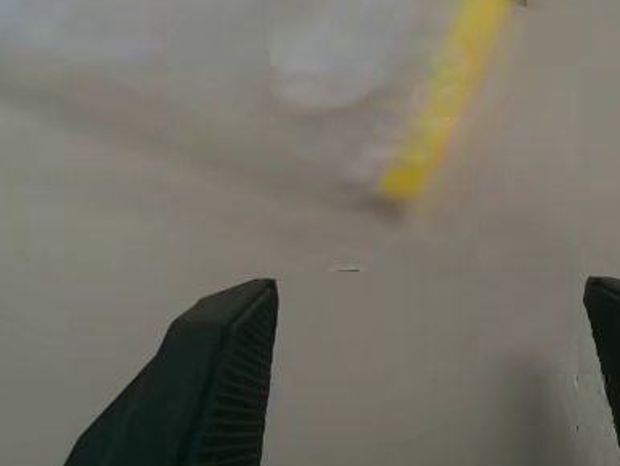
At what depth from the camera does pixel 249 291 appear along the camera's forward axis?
92mm

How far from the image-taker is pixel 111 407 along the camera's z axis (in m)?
0.068

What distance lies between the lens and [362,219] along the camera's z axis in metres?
0.131

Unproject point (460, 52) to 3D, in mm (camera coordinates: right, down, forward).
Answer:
(36, -43, 149)

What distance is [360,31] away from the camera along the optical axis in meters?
0.157

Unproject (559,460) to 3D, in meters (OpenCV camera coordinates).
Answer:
(0.037, 0.034, 0.090)

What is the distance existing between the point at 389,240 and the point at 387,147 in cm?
2.4

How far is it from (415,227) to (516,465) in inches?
2.03

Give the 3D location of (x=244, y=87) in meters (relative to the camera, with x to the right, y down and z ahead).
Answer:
(-0.015, -0.034, 0.154)

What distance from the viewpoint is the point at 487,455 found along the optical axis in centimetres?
9.2

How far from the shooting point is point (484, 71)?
14.4 centimetres

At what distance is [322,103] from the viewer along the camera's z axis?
0.484 ft

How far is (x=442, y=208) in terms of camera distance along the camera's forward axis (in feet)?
0.419

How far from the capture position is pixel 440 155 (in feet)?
0.445
